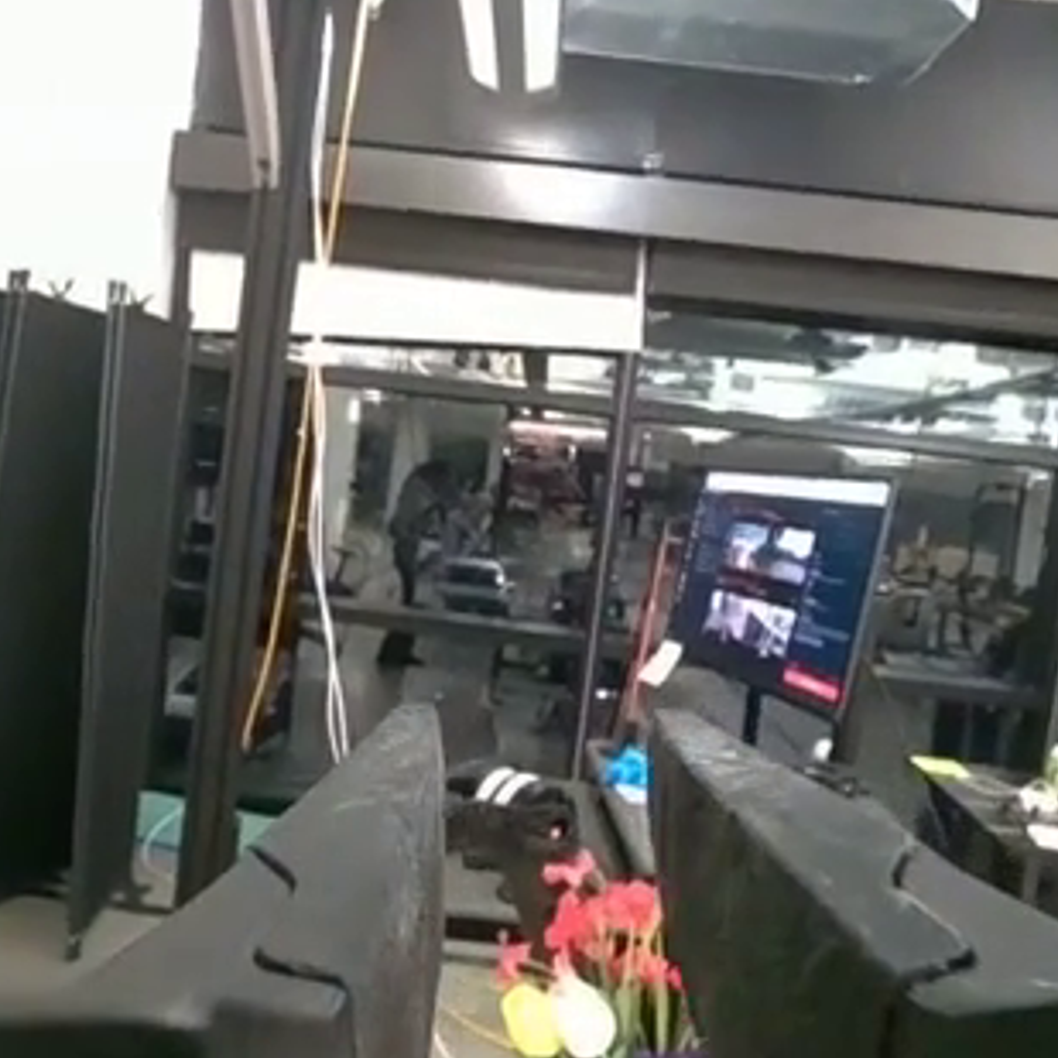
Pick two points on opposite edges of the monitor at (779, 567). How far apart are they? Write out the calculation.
True size: about 29.5 cm
Endpoints: (752, 685), (800, 478)
Size in the image = sqrt((800 - 752)^2 + (685 - 478)^2) = 212 px
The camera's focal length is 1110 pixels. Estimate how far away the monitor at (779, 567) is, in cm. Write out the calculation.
Distance from the camera = focal length * true size / size in the image = 1110 * 29.5 / 212 = 154.5 cm
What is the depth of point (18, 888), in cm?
300.7
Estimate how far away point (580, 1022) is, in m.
0.632
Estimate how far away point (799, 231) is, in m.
3.442
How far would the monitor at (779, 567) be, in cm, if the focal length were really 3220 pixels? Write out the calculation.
Distance from the camera = focal length * true size / size in the image = 3220 * 29.5 / 212 = 448.1 cm
